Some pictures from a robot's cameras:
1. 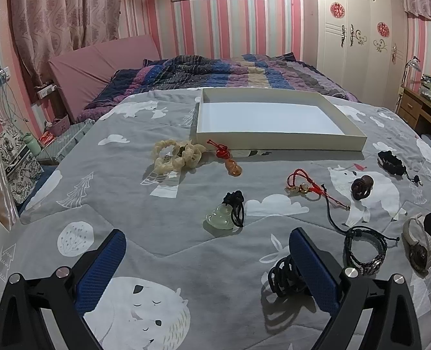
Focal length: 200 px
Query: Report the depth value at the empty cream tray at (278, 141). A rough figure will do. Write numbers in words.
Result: Three hundred twelve millimetres
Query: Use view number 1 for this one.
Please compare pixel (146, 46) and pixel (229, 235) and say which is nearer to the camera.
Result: Pixel (229, 235)
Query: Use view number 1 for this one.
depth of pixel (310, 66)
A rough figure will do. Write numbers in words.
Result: Two thousand sixty-seven millimetres
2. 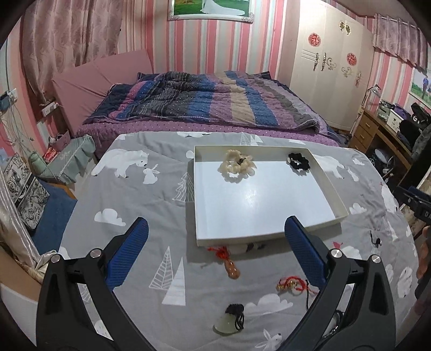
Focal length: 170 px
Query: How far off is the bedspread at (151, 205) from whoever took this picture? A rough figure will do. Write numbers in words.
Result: Three hundred ten millimetres
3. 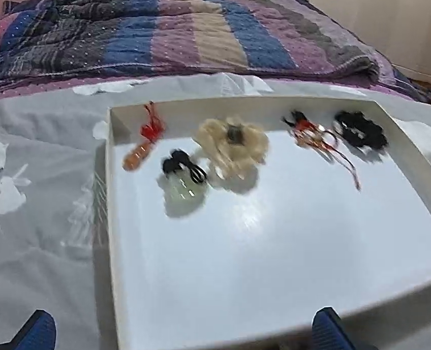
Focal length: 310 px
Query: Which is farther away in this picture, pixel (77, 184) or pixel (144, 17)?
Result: Pixel (144, 17)
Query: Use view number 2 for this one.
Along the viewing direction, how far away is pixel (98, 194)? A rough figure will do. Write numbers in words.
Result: Three hundred nine millimetres
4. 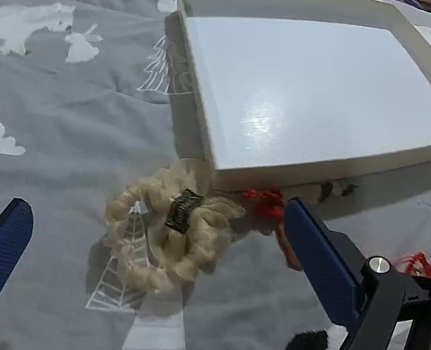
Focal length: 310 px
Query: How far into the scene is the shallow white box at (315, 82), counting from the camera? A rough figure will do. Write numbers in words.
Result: Two hundred eighty-one millimetres
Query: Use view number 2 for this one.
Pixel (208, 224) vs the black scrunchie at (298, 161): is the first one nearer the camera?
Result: Yes
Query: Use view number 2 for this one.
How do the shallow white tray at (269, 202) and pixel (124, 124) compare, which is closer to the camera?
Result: The shallow white tray at (269, 202)
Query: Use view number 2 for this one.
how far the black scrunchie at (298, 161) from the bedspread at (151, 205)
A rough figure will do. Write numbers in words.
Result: Three hundred ninety-three millimetres
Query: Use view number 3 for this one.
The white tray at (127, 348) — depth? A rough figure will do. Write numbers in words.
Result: One hundred forty millimetres
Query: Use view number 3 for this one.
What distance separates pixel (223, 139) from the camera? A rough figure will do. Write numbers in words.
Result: Three hundred three millimetres
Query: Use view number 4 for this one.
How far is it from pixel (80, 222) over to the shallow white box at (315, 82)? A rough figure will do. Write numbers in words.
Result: Two hundred forty-one millimetres
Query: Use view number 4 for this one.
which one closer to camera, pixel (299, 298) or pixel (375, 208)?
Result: Pixel (299, 298)
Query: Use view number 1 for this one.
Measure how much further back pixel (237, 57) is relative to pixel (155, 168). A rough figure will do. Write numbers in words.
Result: Two thousand one hundred fifty-three millimetres
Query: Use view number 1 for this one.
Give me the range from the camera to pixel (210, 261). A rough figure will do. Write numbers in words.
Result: One hundred eighty-six millimetres
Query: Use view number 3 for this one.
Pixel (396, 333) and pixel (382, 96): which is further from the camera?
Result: Pixel (382, 96)
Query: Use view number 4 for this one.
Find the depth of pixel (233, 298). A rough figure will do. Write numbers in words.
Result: One hundred seventy-eight millimetres
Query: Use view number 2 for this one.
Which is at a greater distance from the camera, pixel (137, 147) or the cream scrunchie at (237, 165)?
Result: Pixel (137, 147)
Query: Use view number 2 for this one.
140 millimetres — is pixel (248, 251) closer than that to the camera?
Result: No
